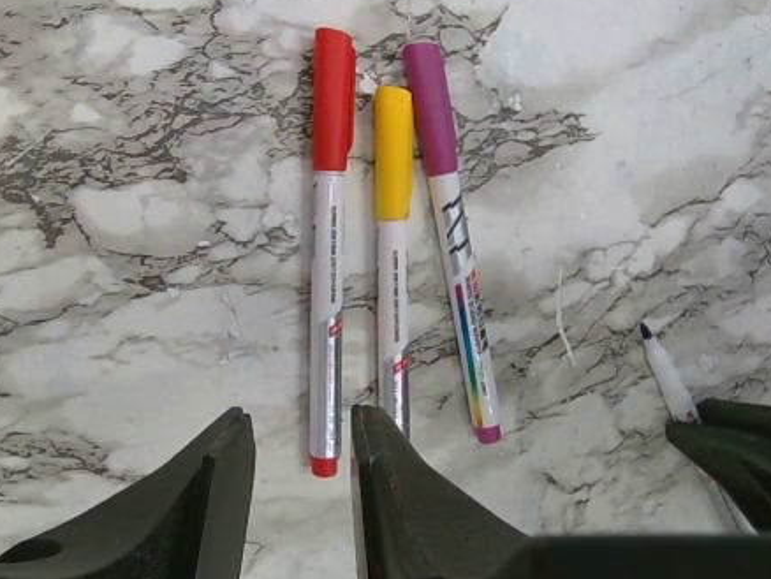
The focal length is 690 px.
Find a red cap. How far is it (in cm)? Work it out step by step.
Location: (333, 69)
Edges: (335, 30), (335, 171)
Span in the image = 171 − 30 = 141 px
Actual span ≈ 4.1 cm
Distance from the camera = focal length × actual span ÷ span in the image = 690 × 4.1 ÷ 141 = 20.1 cm
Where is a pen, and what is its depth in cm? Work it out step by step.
Location: (423, 53)
Edges: (421, 43), (491, 442)
Span in the image = √((491 − 421)² + (442 − 43)²) = 405 px
Actual span ≈ 13.9 cm
Distance from the camera = focal length × actual span ÷ span in the image = 690 × 13.9 ÷ 405 = 23.7 cm
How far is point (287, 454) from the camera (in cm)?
23.6
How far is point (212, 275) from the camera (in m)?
0.216
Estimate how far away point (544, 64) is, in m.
0.244
